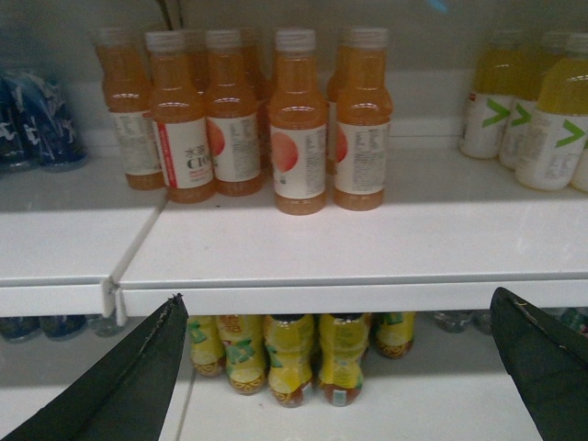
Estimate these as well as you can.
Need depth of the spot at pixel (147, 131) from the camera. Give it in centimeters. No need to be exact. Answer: 47
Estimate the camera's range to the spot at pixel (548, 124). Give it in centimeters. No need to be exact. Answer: 44
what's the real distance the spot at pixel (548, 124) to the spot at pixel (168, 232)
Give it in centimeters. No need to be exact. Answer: 47
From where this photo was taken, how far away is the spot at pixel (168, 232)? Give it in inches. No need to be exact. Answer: 16
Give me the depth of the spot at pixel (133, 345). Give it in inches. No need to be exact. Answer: 3
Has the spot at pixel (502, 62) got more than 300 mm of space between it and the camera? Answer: yes
